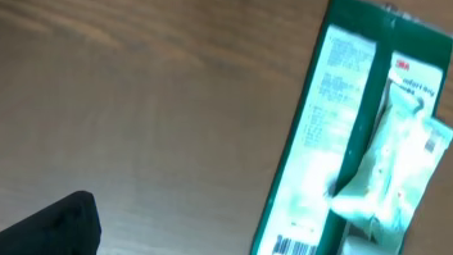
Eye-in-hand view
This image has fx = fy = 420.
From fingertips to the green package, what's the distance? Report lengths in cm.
33.5
